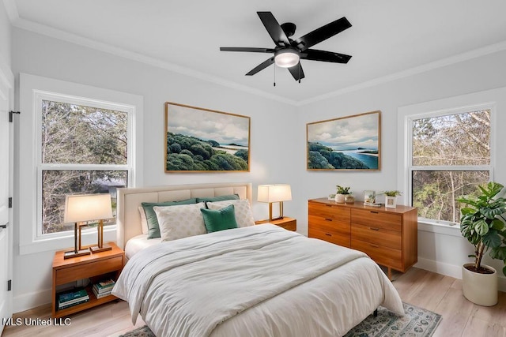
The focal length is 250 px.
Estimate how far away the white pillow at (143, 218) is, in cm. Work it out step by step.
Edges: (141, 206), (145, 234)
True size: about 32.8 cm
Size in the image = sqrt((145 - 141)^2 + (234 - 206)^2) = 28 px
Depth = focal length * true size / size in the image = 250 * 32.8 / 28 = 292.9 cm
